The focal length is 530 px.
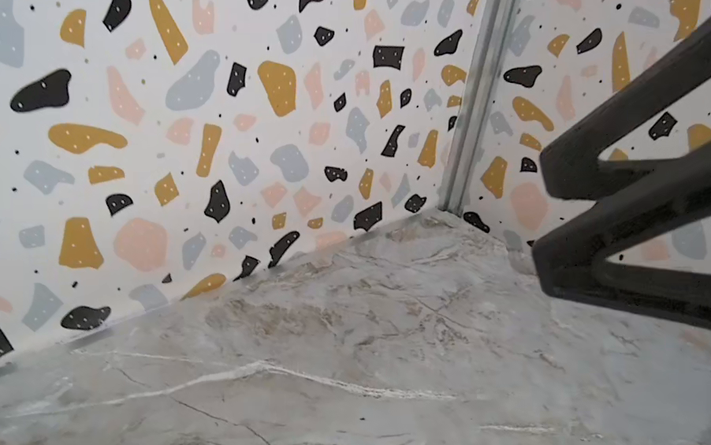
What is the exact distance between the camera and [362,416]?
1.457ft

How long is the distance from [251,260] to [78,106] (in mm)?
258

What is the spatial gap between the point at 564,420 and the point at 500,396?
56 mm

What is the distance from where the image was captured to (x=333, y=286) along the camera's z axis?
607 millimetres

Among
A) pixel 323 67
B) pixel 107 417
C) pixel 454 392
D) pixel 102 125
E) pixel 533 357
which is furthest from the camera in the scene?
pixel 323 67

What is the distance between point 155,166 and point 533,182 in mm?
522

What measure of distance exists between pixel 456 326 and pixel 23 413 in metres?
0.424

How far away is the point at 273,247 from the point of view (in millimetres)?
654

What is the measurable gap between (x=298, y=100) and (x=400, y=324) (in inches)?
9.89

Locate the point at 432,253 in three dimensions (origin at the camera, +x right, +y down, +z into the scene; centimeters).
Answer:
(9.4, 4.4, 70.5)

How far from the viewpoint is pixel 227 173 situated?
0.569 m

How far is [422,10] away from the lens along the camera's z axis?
69.3 cm

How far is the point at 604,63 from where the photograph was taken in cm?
71.7

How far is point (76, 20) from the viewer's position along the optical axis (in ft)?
1.373

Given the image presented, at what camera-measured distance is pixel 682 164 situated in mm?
119

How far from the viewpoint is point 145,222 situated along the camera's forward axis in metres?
0.516

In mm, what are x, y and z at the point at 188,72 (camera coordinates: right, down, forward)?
(-155, -124, 501)

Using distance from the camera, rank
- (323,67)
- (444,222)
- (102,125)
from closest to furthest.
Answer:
(102,125)
(323,67)
(444,222)

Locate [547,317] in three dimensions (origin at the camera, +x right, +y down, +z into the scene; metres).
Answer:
(0.211, 0.105, 0.618)

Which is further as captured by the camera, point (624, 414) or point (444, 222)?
point (444, 222)

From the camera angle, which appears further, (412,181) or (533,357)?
(412,181)

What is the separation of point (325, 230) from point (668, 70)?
0.572m

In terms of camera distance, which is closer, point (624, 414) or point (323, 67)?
point (624, 414)
